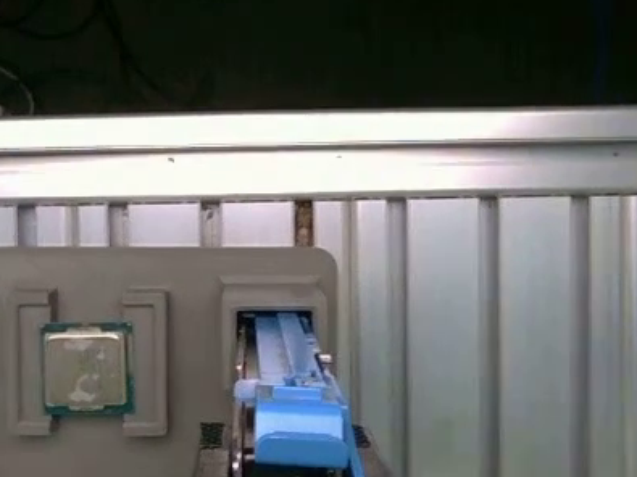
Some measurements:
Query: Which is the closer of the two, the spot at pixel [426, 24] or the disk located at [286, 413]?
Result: The disk located at [286, 413].
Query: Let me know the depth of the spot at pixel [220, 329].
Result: 26.5 cm.
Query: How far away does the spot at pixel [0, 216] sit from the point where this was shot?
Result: 26.0 cm.
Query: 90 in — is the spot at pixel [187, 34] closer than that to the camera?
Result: Yes.
